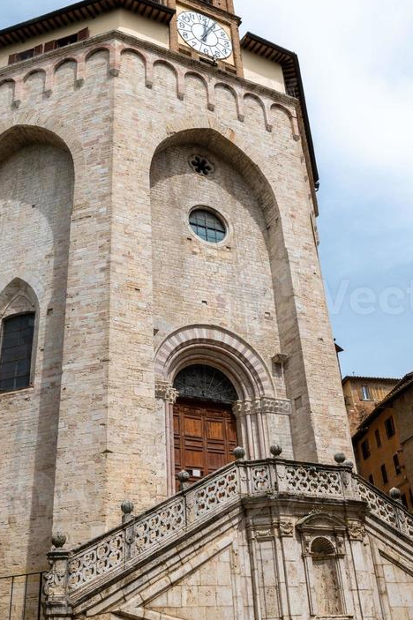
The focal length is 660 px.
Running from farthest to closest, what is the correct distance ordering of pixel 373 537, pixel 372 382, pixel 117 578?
pixel 372 382, pixel 373 537, pixel 117 578

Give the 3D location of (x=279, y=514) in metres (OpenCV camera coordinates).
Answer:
(1.28, 3.60, 11.72)

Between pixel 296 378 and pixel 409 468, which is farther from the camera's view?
pixel 409 468

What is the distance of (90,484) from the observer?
42.4 feet

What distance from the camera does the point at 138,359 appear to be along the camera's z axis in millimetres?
14559

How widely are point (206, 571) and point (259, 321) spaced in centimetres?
819

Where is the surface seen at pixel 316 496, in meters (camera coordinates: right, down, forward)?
(1.98, 3.38, 12.08)

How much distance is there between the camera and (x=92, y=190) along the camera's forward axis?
16781 mm

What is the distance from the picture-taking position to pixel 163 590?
10.6 m

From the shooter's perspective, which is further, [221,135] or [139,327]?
[221,135]

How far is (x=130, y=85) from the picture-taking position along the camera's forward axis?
18999 millimetres

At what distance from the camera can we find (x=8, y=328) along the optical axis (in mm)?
16969

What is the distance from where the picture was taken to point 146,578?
1049cm

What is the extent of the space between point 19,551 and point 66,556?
13.0 feet

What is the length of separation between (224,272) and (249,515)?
8.09 meters

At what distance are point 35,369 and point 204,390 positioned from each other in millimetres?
4251

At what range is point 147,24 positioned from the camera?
69.2ft

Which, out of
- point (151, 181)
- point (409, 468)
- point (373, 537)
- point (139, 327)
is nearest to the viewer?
point (373, 537)

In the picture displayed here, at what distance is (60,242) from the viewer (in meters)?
17.2

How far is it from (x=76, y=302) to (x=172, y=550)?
21.5 ft

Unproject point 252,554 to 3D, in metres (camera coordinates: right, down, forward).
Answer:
(0.80, 4.23, 11.52)

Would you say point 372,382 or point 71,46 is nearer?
point 71,46

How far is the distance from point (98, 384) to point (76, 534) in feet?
10.0
